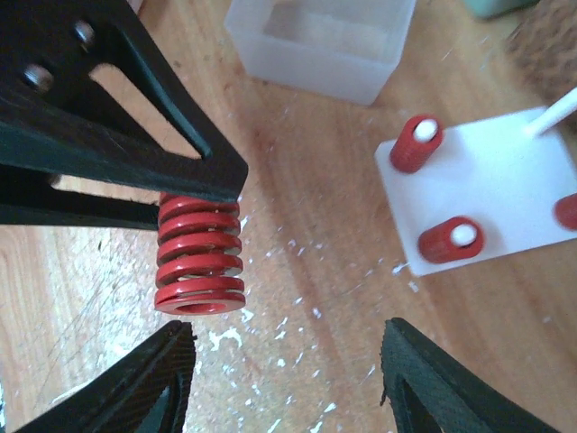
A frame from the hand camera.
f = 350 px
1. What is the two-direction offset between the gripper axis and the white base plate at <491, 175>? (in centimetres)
right: 17.5 / down: 3.3
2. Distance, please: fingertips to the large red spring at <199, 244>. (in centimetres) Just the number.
4.0
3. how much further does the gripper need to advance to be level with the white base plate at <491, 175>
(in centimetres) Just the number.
21.9
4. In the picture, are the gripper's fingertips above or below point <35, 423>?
above
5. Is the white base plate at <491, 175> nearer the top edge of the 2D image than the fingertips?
yes
